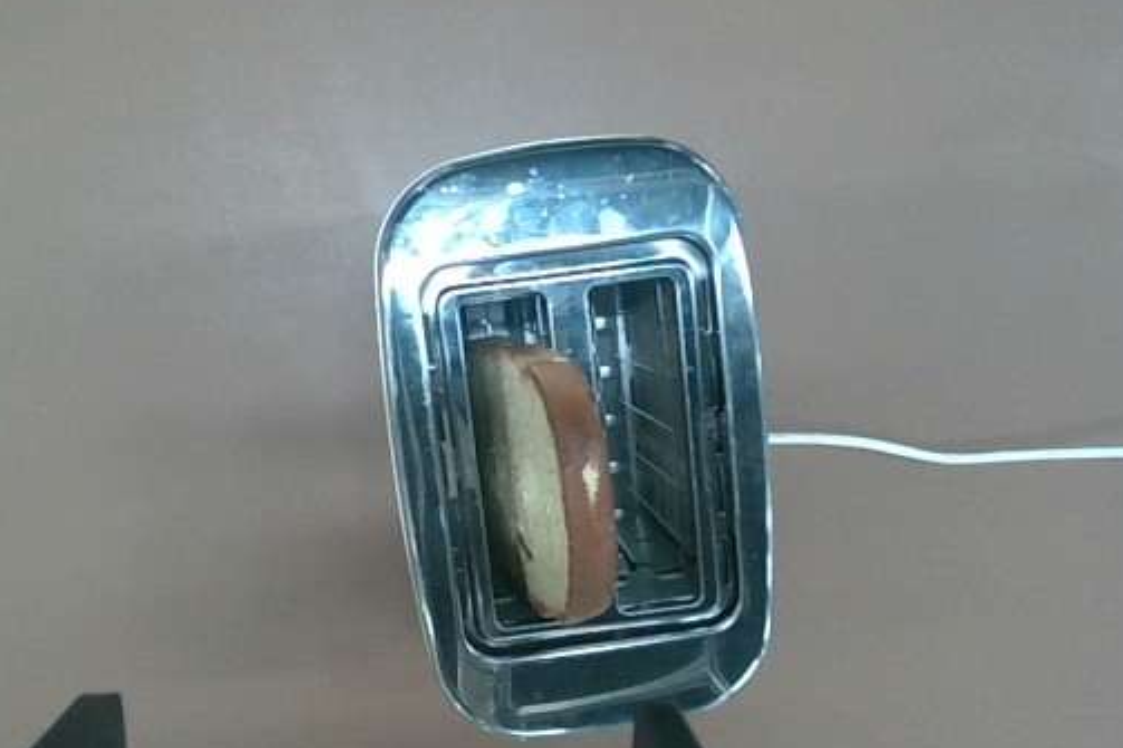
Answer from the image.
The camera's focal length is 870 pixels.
Going from the bread @ x=541, y=445 to the toaster @ x=590, y=246, what are the camera-frame left/right, up/down and forward/back distances?

Right by 2.2 centimetres; up by 7.8 centimetres; forward by 2.5 centimetres.

is the toaster more than 8 centimetres across

Yes.

